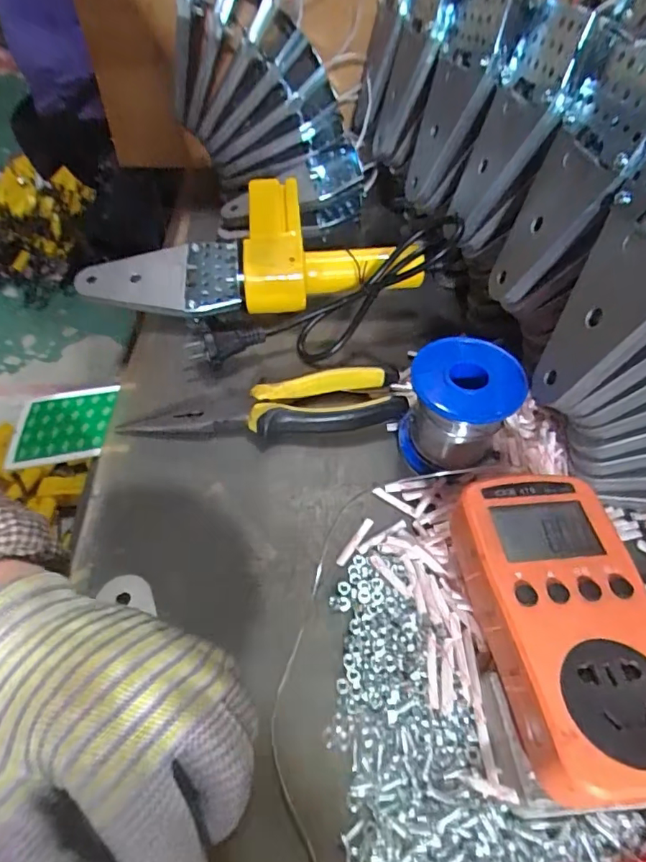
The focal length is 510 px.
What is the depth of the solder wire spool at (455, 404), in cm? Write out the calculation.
Edge pixels: (463, 336), (463, 469)
Actual size across the view ≈ 8.2 cm
Apparent size = 469 − 336 = 133 px
Depth = focal length × actual size ÷ apparent size = 510 × 8.2 ÷ 133 = 31.4 cm
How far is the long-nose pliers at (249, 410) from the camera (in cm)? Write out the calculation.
Edge pixels: (119, 426), (410, 394)
Actual size across the view ≈ 19.7 cm
Apparent size = √((410 − 119)² + (426 − 394)²) = 293 px
Depth = focal length × actual size ÷ apparent size = 510 × 19.7 ÷ 293 = 34.3 cm
